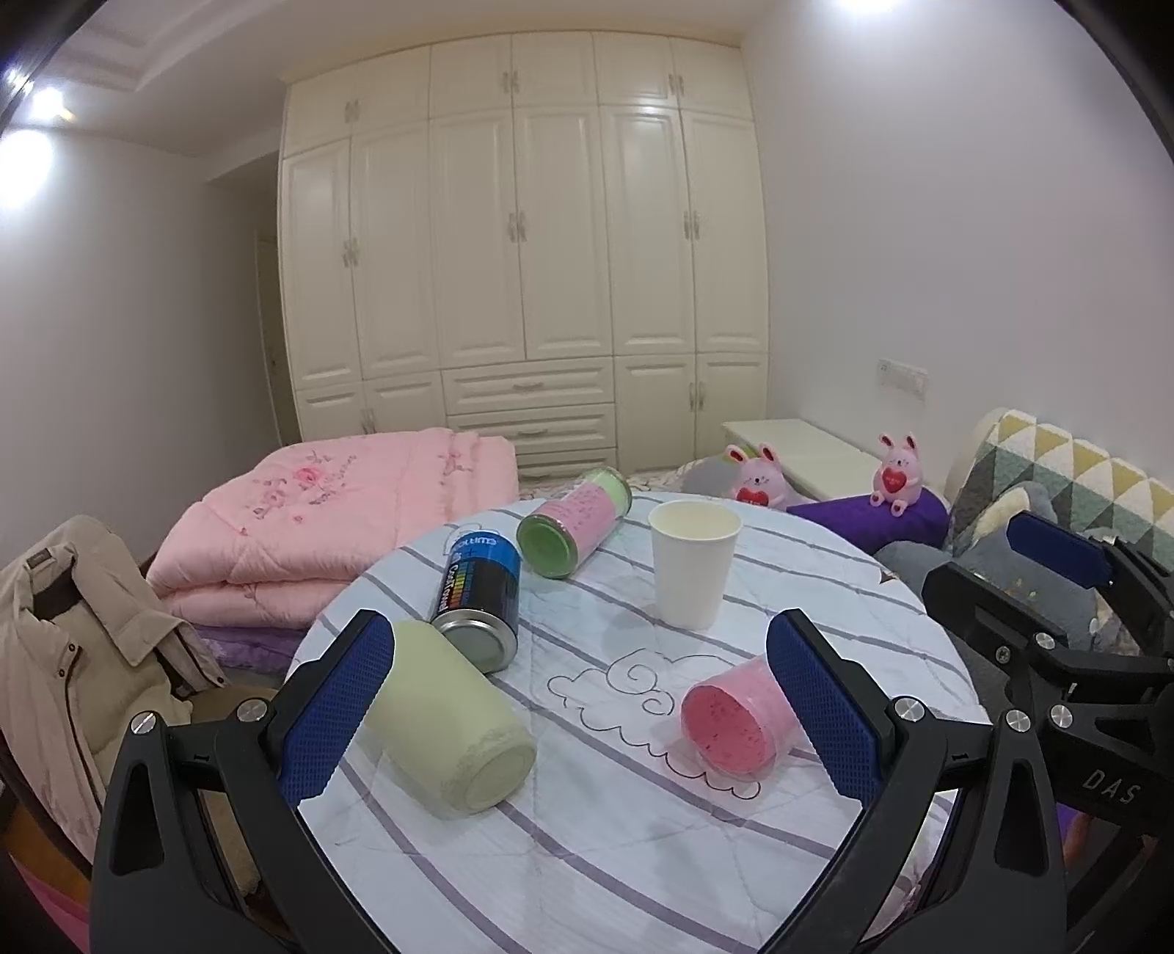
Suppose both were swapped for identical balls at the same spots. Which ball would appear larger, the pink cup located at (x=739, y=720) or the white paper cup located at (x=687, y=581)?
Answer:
the pink cup
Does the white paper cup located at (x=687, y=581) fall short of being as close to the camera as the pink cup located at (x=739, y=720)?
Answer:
yes
